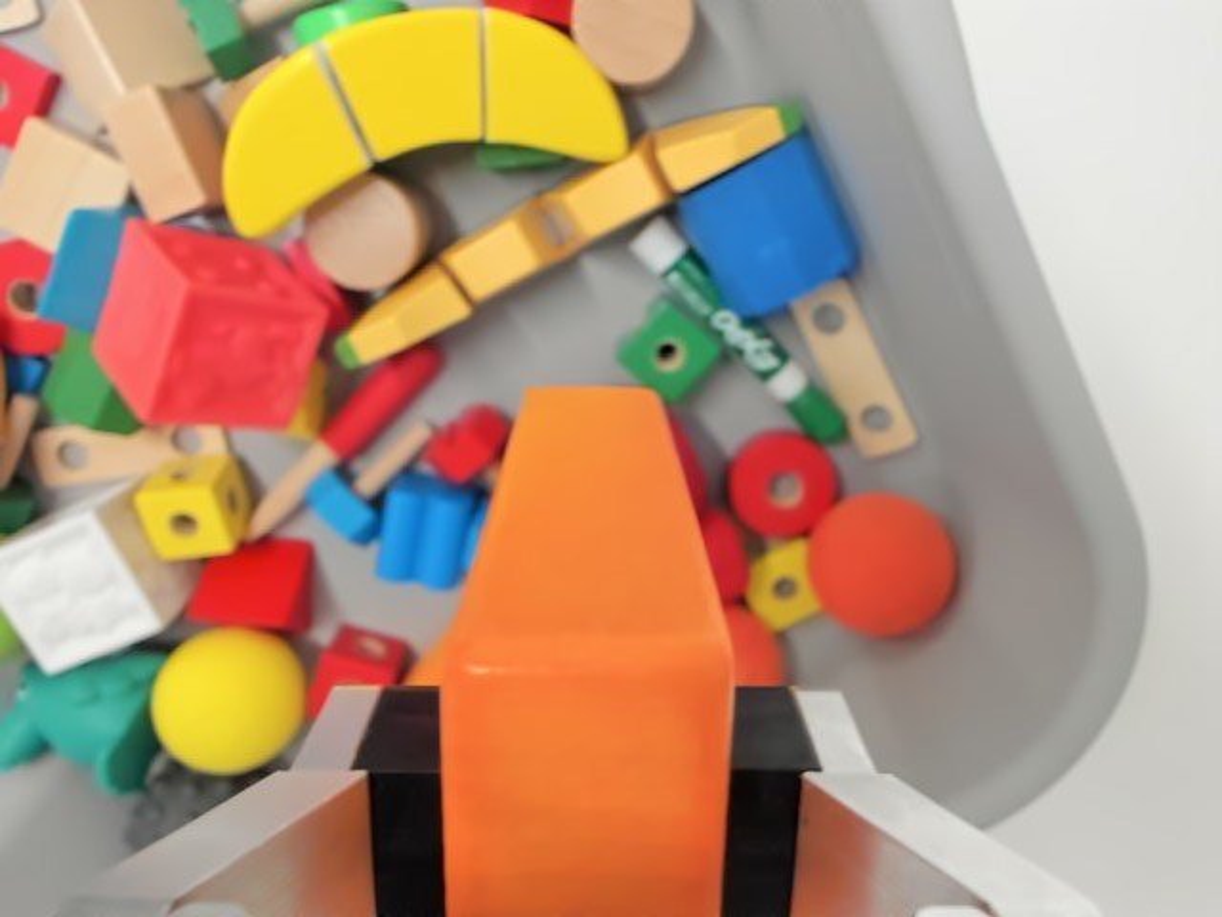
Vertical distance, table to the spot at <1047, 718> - 10.5 centimeters
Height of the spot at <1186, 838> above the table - 0.0 centimeters
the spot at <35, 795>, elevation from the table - 1.6 centimeters
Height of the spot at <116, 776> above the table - 2.8 centimeters
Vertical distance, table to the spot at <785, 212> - 4.5 centimeters
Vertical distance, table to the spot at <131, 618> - 3.0 centimeters
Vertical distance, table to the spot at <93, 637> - 3.0 centimeters
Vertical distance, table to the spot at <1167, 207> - 0.0 centimeters
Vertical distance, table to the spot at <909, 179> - 8.7 centimeters
